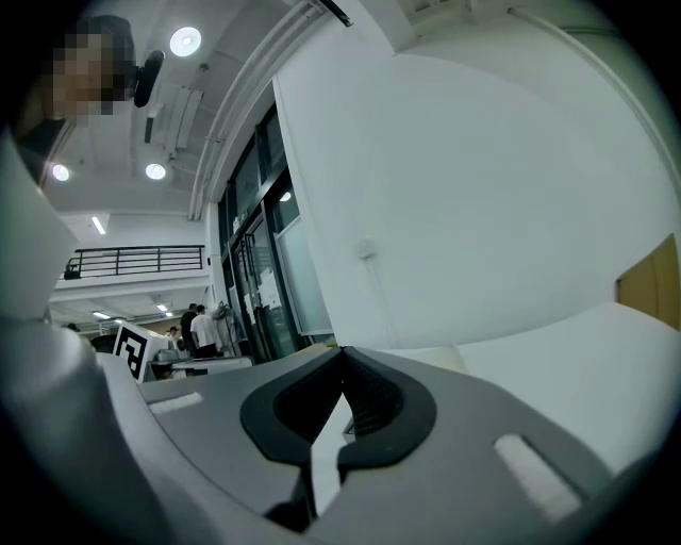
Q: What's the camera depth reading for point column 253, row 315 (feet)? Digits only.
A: 7.5
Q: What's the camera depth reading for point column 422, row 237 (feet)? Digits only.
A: 2.1
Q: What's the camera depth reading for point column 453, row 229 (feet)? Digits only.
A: 1.8
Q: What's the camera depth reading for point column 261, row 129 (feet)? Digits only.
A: 8.2
